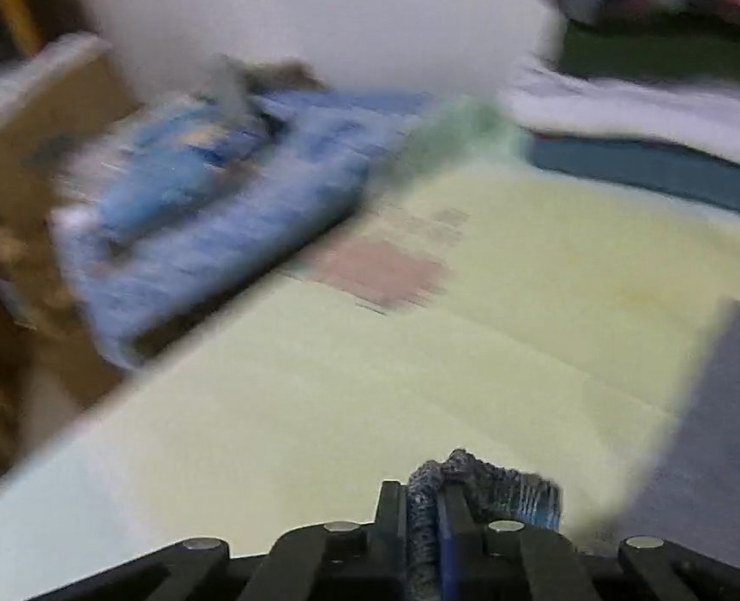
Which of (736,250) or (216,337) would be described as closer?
(736,250)

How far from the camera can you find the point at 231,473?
0.290 m

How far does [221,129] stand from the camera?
2.644ft

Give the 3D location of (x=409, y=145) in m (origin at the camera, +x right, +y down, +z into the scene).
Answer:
(0.038, -0.155, 0.622)

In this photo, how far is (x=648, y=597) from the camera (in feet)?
0.229

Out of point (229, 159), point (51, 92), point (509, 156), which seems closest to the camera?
point (509, 156)

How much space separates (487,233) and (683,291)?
135 millimetres

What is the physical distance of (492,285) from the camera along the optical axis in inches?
13.13

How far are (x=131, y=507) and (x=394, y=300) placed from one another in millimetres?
182

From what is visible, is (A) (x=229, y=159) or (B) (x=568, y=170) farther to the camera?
(A) (x=229, y=159)

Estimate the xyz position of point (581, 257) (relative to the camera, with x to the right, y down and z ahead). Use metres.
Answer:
(0.112, -0.024, 0.324)

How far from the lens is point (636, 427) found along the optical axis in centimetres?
22.4

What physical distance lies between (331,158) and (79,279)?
0.316 metres

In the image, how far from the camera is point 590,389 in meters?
0.250

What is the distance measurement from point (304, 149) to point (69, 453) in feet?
1.462

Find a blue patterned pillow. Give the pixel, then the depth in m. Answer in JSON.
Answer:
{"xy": [217, 196], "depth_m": 0.693}

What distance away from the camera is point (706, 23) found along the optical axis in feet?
0.842

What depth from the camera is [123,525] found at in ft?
0.941
